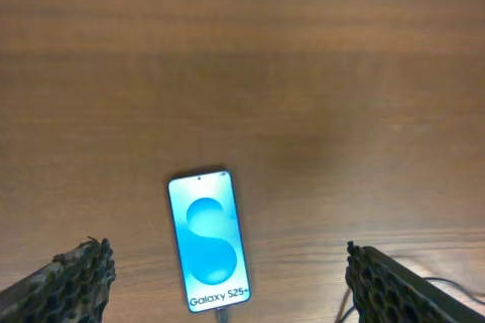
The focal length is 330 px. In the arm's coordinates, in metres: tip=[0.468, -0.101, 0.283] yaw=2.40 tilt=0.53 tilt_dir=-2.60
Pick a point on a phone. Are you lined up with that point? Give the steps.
Phone: at (201, 191)
Where the gripper would land: (194, 186)
Gap right in the picture: about 0.007 m
Gap up in the picture: about -0.007 m
Picture right, in the arm's axes = (cos(yaw), sin(yaw)) = (cos(2.40), sin(2.40)) = (-0.737, 0.675)
Picture up, in the arm's axes = (-sin(yaw), cos(yaw)) = (-0.675, -0.737)
Move = gap right * picture right + gap up * picture up = 0.007 * (-0.737, 0.675) + (-0.007) * (-0.675, -0.737) = (0.000, 0.010) m
Target = tip + move = (0.468, -0.101) + (0.000, 0.010) = (0.468, -0.091) m
Length of the move = sqrt(0.000^2 + 0.010^2) = 0.010 m
Lined up (within 0.02 m)? 0.010 < 0.02, so yes
